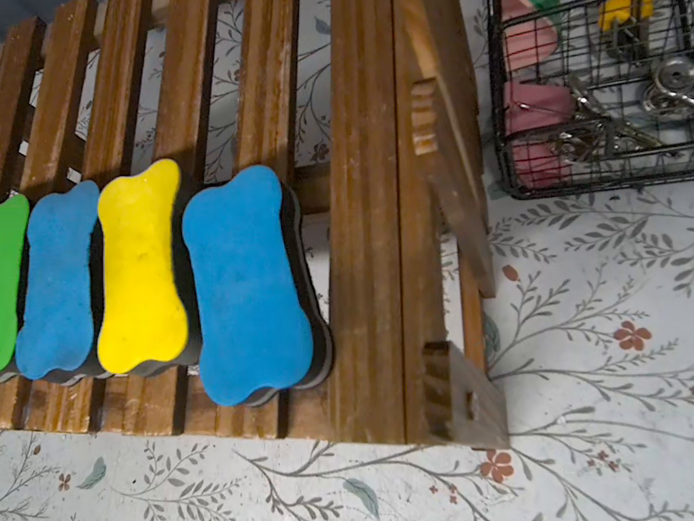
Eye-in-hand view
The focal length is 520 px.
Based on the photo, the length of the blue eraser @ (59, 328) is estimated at 3 in.
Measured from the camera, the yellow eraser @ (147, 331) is 7 in away.
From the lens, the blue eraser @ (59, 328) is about 8 in away.
